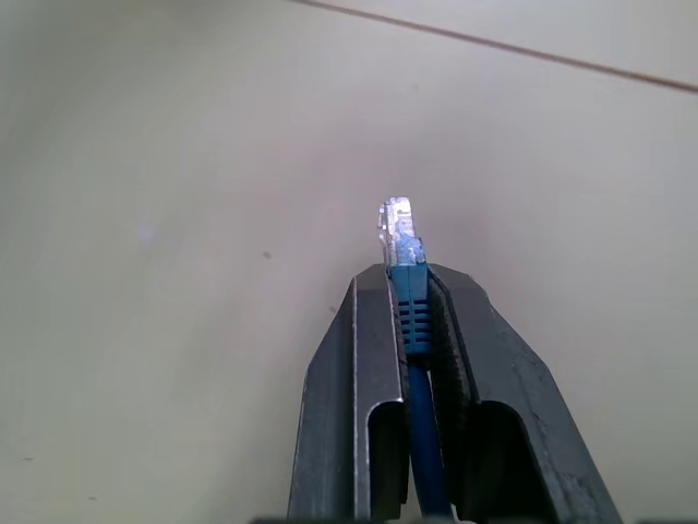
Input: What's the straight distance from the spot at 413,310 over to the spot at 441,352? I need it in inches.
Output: 0.5 in
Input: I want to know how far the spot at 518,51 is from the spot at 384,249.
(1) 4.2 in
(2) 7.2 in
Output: 1
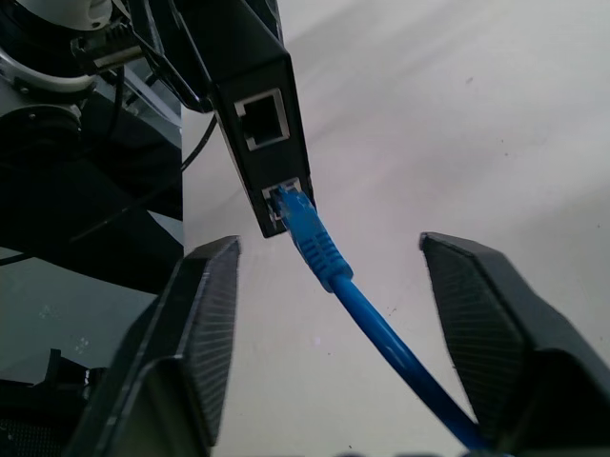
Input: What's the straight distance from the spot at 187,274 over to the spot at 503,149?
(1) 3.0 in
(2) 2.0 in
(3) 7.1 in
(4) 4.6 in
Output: 3
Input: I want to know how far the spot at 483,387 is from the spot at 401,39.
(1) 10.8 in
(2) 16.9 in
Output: 1
